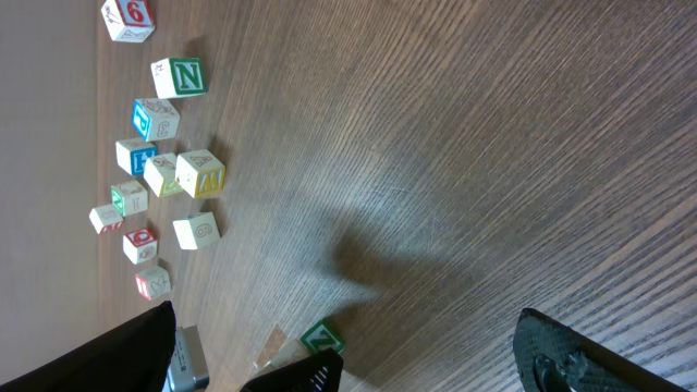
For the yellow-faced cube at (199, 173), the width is 4.4 cm.
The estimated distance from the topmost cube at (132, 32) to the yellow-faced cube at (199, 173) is 15.3 cm.
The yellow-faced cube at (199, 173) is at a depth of 30.4 cm.
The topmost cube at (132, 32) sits 32.5 cm from the camera.
